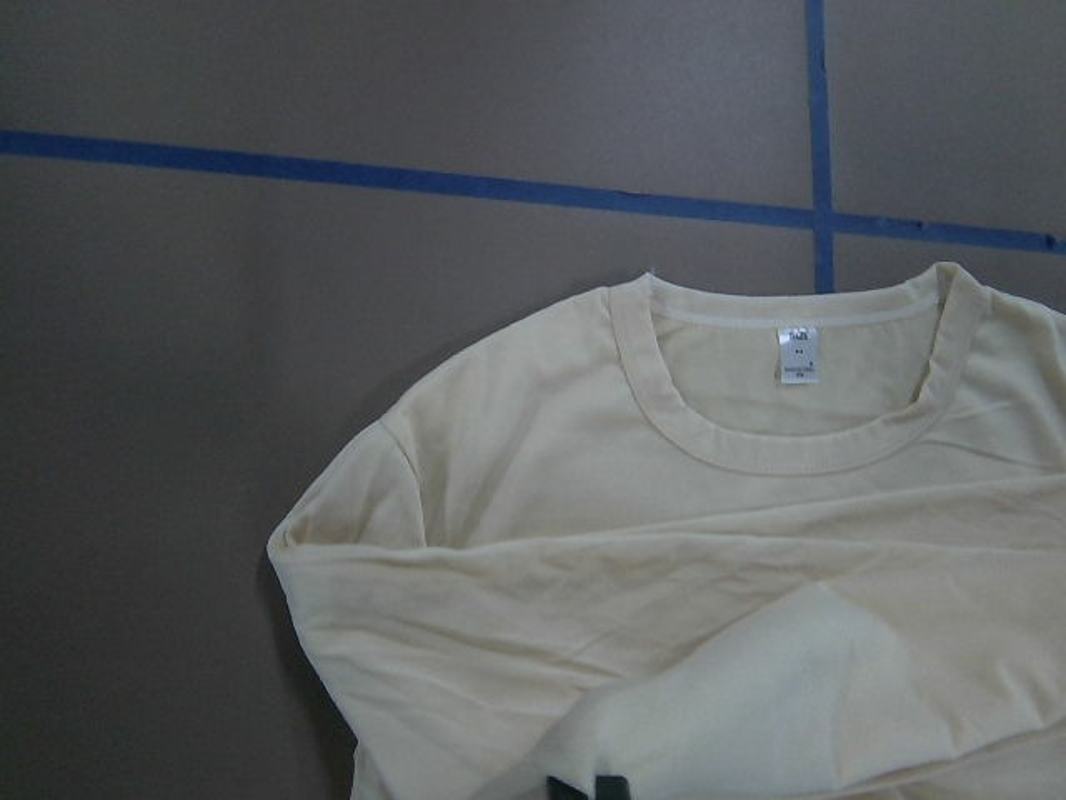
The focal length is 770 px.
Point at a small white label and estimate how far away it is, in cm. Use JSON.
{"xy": [797, 342], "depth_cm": 36.2}
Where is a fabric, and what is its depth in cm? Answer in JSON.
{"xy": [612, 550], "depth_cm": 33.1}
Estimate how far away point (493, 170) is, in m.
0.351
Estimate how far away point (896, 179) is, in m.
0.385
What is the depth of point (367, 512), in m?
0.322
